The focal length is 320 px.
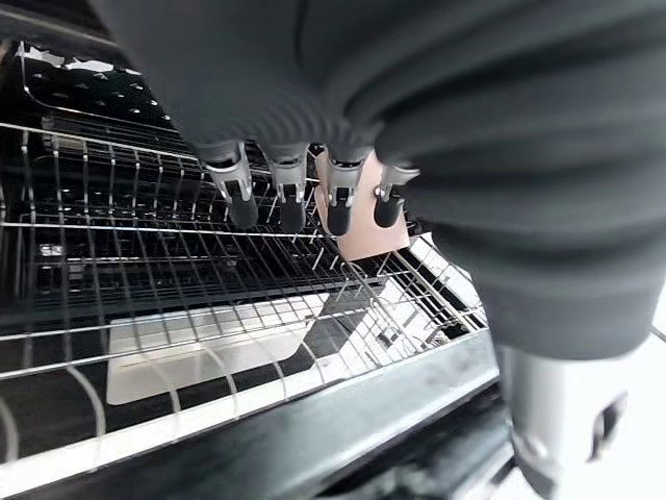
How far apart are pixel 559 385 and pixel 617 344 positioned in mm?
17

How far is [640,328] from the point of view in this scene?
0.220 feet

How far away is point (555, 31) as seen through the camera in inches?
1.77

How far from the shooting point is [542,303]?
67 millimetres

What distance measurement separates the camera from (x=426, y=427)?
0.135m

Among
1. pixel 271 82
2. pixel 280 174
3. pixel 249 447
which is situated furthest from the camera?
pixel 280 174

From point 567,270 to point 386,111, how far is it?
0.151 feet

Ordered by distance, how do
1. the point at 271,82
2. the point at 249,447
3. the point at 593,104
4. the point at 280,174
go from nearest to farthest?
1. the point at 593,104
2. the point at 271,82
3. the point at 249,447
4. the point at 280,174

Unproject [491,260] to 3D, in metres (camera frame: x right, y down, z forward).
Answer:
(0.032, -0.002, 0.068)

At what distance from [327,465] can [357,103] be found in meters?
0.108

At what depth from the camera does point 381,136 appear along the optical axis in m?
0.071

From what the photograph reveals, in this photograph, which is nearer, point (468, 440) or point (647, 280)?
point (647, 280)

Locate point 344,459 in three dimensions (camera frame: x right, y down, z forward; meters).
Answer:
(0.002, 0.066, 0.113)

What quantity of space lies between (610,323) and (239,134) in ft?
0.314

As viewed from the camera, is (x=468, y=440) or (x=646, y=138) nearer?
(x=646, y=138)

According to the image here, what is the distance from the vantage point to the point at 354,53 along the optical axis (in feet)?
0.189

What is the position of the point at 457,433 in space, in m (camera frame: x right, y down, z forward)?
(0.051, 0.070, 0.139)

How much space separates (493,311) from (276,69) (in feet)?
0.235

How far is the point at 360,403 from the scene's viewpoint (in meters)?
0.130

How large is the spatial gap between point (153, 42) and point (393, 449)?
139mm

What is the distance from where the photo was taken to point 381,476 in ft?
0.379

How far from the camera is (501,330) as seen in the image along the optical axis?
8.0cm

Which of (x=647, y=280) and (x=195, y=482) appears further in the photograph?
(x=195, y=482)
